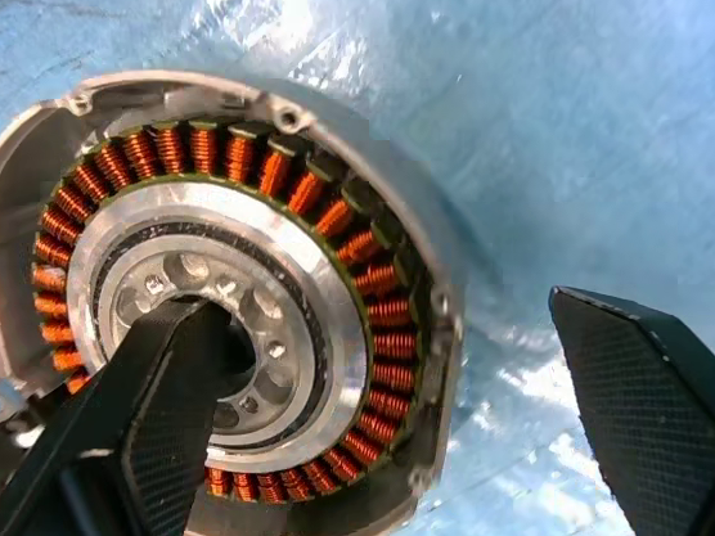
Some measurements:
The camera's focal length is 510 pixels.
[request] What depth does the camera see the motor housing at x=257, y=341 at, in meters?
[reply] 0.09 m
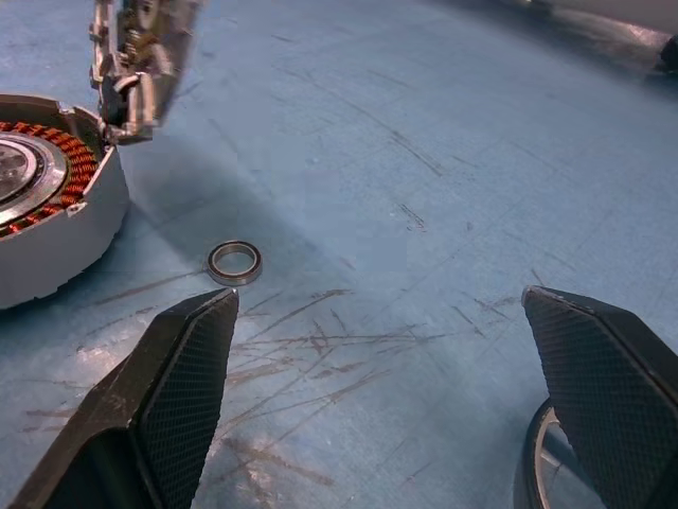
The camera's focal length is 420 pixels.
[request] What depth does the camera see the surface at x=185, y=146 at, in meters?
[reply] 0.22 m
